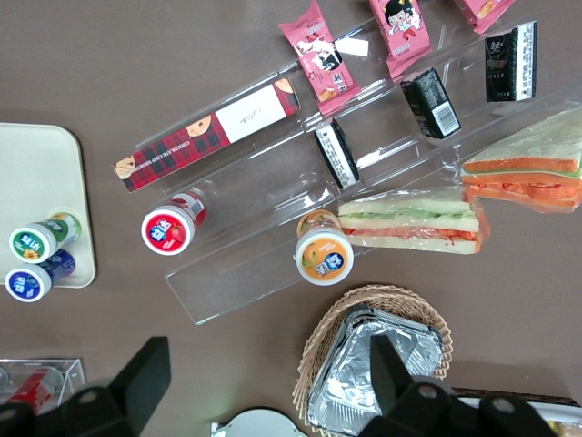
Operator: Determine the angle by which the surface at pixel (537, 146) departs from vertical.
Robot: about 8 deg
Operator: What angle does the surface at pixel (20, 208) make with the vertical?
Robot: about 90 deg
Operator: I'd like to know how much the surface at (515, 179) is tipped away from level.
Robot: about 67 deg
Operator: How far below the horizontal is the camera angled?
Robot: about 73 deg
